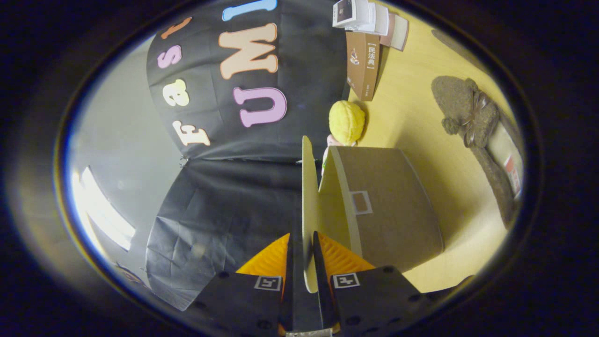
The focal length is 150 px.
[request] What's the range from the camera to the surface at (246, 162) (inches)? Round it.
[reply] 45 in
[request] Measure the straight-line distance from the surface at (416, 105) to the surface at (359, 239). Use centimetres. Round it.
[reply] 31 cm
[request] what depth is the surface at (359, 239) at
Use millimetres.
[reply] 160 mm
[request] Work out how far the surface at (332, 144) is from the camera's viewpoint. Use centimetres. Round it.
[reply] 66 cm
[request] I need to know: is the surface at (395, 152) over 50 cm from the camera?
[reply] No
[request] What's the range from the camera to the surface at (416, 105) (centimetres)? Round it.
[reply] 22 cm
